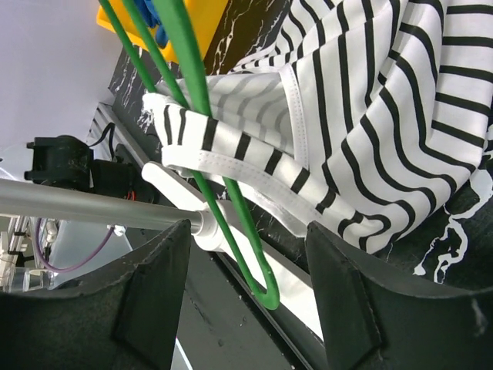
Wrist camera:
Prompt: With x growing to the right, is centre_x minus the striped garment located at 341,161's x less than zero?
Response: yes

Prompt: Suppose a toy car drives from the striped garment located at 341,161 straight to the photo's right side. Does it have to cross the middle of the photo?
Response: no

